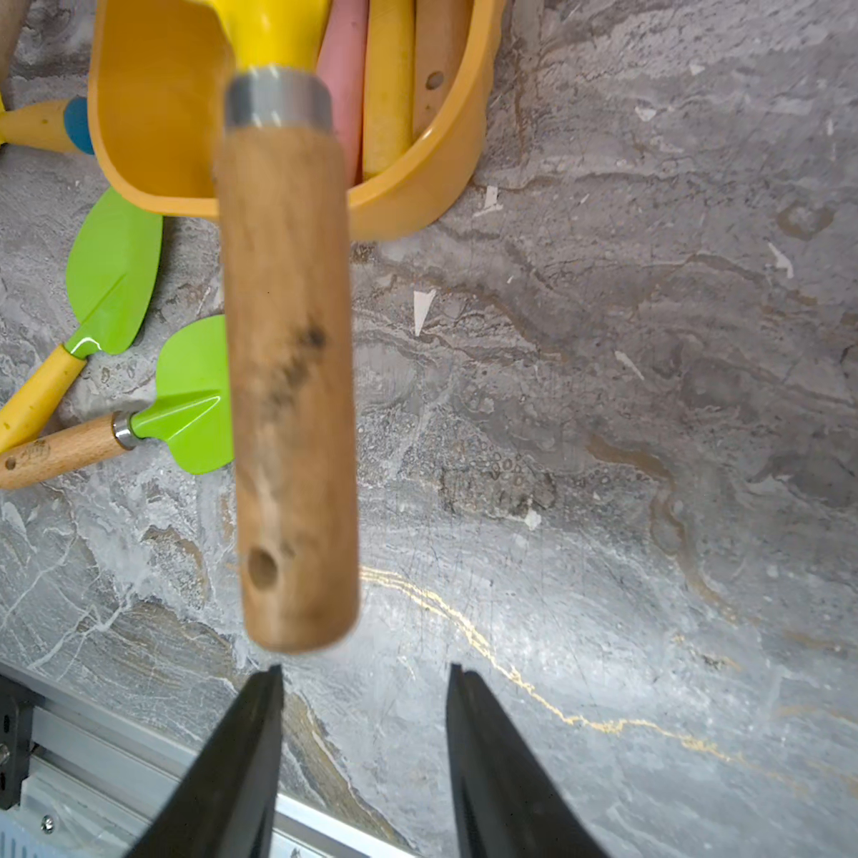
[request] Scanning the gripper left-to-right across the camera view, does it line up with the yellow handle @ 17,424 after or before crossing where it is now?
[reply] before
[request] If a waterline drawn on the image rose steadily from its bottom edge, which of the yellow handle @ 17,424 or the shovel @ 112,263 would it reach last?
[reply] the shovel
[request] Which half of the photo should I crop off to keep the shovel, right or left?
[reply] right
